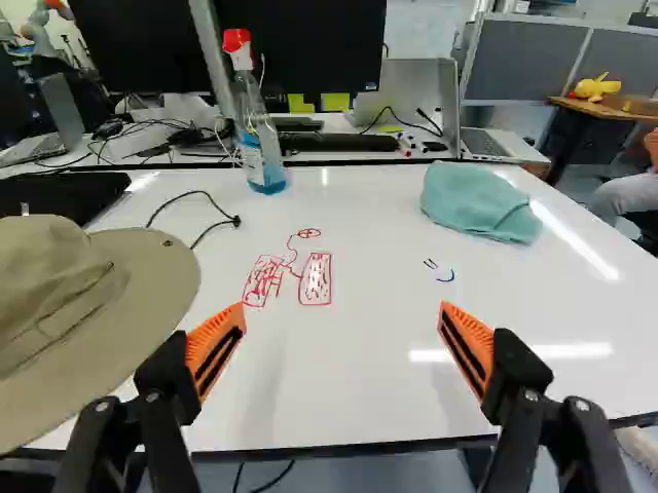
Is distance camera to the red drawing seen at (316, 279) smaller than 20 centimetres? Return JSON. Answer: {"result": false}
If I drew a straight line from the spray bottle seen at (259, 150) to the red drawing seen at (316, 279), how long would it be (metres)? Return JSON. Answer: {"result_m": 0.294}
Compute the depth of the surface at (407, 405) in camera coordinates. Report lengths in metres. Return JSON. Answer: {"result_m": 0.210}
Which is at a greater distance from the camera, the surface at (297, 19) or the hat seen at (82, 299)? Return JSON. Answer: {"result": "surface at (297, 19)"}
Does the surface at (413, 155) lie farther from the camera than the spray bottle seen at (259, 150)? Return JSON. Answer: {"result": true}
